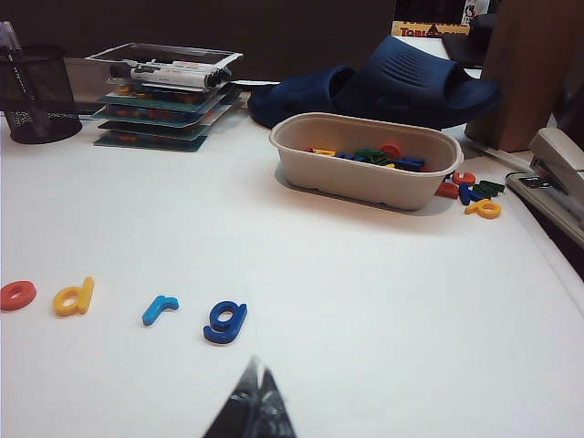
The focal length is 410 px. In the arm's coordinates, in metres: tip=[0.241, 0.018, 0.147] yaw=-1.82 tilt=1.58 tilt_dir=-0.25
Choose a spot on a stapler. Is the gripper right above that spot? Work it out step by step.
Stapler: pixel (557, 160)
Going straight down, the gripper lands: below the image
Error right in the image ≈ 0.245 m
Error up in the image ≈ 0.301 m
Image right, in the arm's axes = (cos(yaw), sin(yaw)) = (cos(-1.82), sin(-1.82)) = (-0.247, -0.969)
Image up, in the arm's axes = (-sin(yaw), cos(yaw)) = (0.969, -0.247)
Move = error right × image right + error up × image up = 0.245 × (-0.247, -0.969) + 0.301 × (0.969, -0.247) = (0.231, -0.312) m
Target = tip + move = (0.241, 0.018) + (0.231, -0.312) = (0.472, -0.294) m
Distance to move = √(0.231² + (-0.312)²) = 0.388 m
Lined up (within 0.02 m)? 0.388 ≥ 0.02, so no
